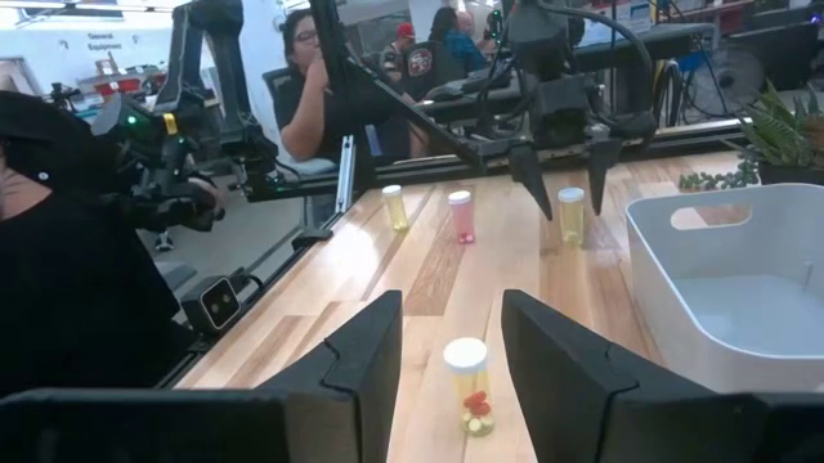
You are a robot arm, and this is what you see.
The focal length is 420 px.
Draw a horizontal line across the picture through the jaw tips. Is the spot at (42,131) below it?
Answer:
no
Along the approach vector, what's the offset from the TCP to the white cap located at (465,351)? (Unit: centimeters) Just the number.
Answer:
11.9
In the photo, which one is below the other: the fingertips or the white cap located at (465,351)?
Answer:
the white cap located at (465,351)
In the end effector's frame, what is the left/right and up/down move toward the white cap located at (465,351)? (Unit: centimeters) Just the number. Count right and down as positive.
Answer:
[2.2, 10.3]
